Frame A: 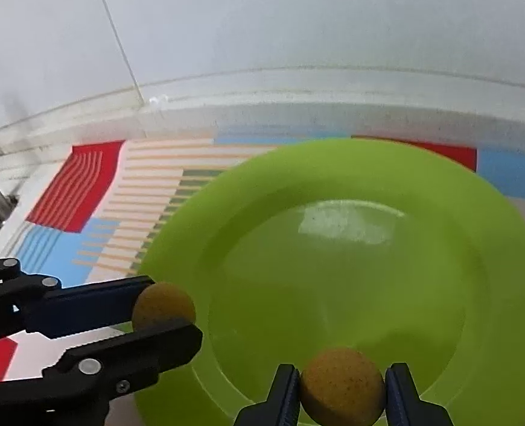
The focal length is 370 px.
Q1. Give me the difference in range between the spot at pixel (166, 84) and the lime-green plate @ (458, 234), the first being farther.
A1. ~120 millimetres

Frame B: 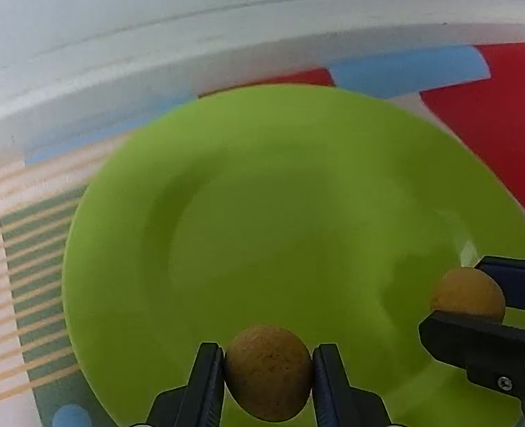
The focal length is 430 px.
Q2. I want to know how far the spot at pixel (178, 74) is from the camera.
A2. ~226 millimetres

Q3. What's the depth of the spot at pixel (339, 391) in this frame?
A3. ~89 millimetres

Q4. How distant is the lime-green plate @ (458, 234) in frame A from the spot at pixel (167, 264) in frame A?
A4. ~161 millimetres

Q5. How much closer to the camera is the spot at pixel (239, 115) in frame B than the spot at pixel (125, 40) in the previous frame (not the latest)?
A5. 47 millimetres

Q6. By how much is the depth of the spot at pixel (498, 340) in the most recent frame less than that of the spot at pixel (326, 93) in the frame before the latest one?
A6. 142 millimetres

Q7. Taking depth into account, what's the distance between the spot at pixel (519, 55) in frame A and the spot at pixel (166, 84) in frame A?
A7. ~263 millimetres

